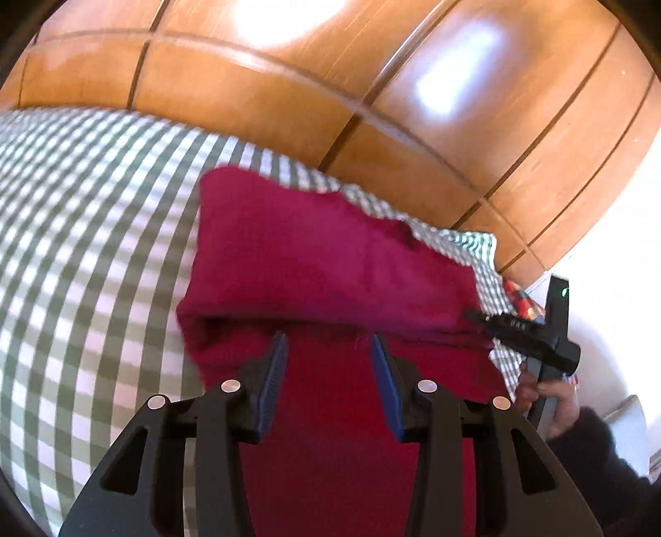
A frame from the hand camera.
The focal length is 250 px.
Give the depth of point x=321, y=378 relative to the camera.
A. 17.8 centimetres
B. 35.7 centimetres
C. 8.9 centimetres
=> A
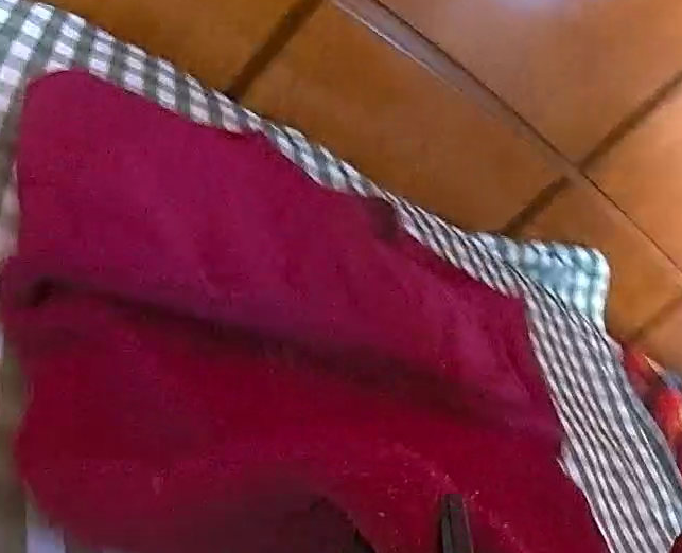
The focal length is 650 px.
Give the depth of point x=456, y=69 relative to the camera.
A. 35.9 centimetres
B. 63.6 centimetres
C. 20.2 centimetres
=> B
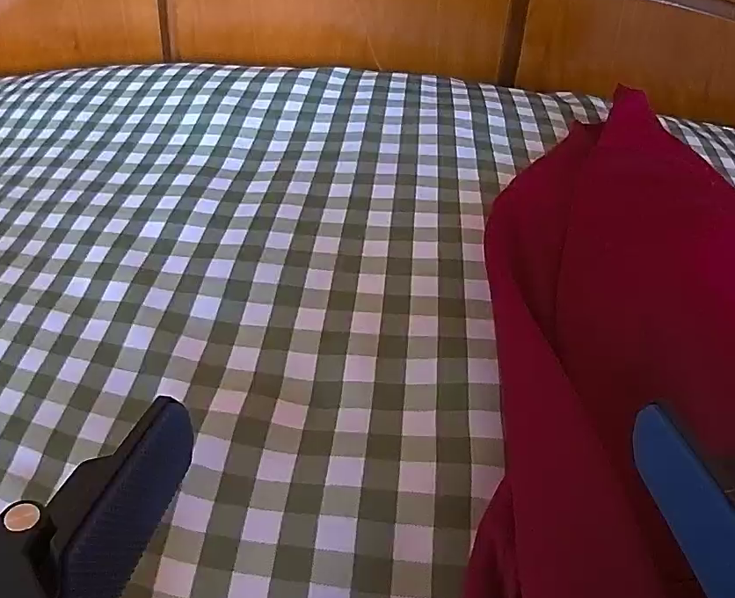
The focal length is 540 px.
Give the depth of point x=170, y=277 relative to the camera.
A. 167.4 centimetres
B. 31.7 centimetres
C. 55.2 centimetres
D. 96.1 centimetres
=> B
